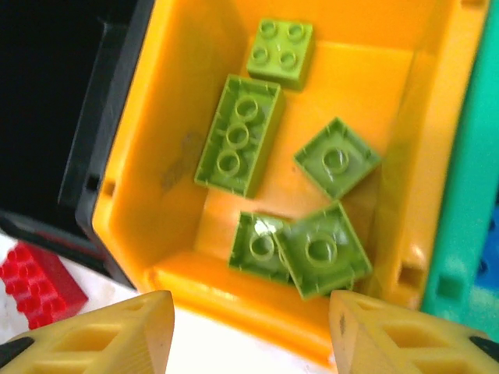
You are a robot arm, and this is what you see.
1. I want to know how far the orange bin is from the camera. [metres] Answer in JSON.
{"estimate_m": 0.17}
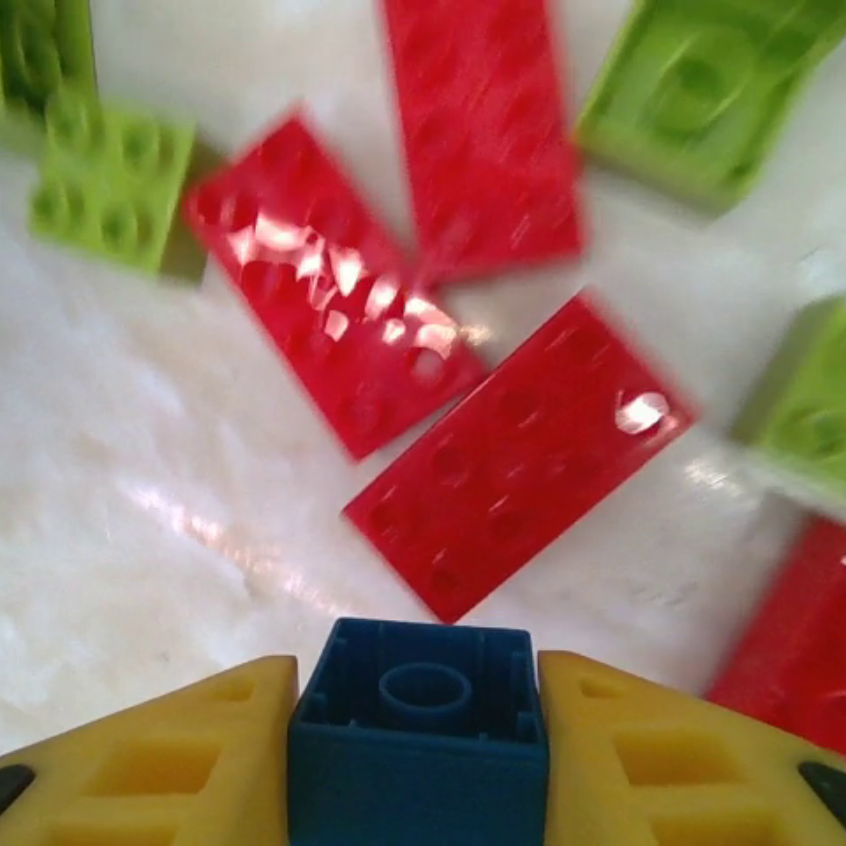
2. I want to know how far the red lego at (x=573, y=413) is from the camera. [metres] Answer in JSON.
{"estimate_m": 0.13}
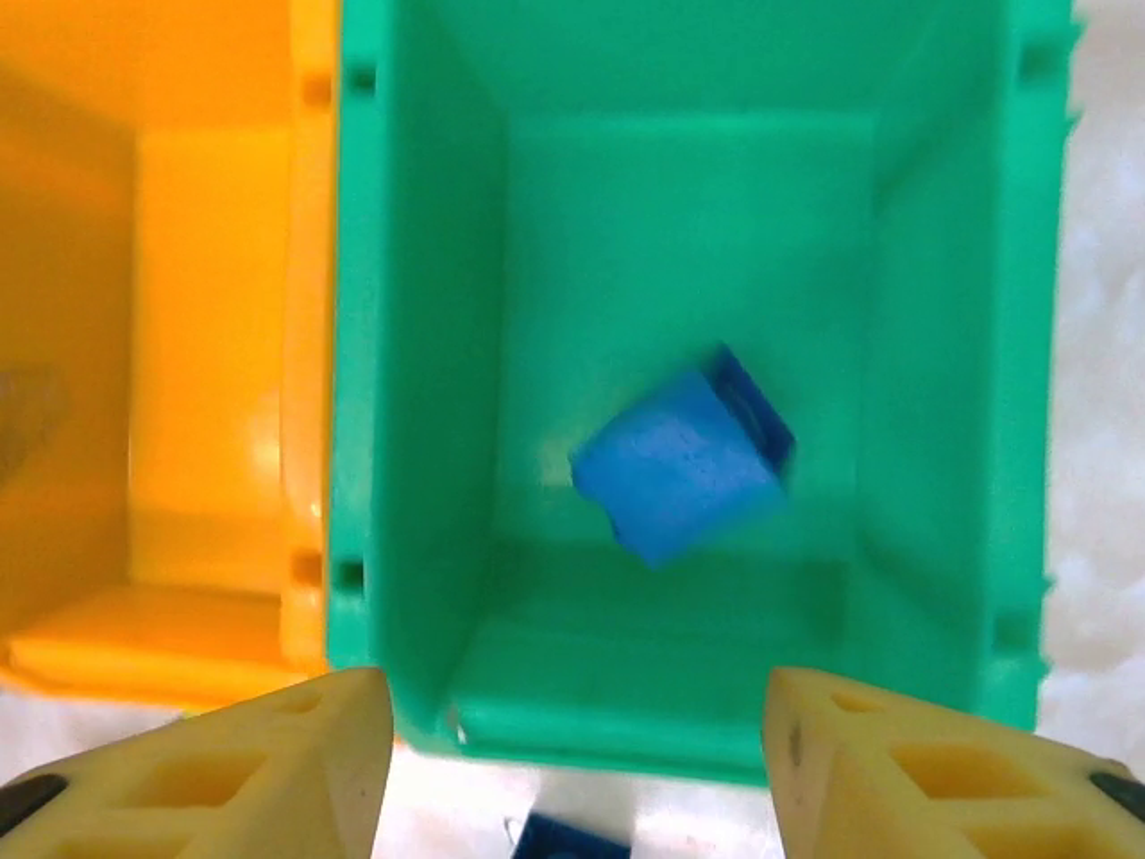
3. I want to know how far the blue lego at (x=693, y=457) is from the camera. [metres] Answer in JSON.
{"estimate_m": 0.16}
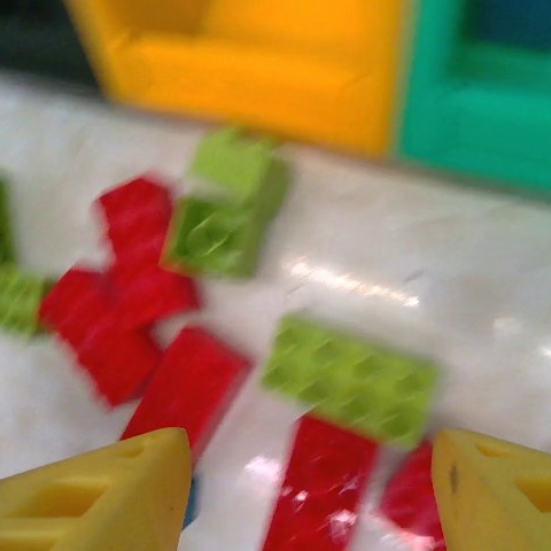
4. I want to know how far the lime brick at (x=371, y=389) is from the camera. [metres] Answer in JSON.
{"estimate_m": 0.17}
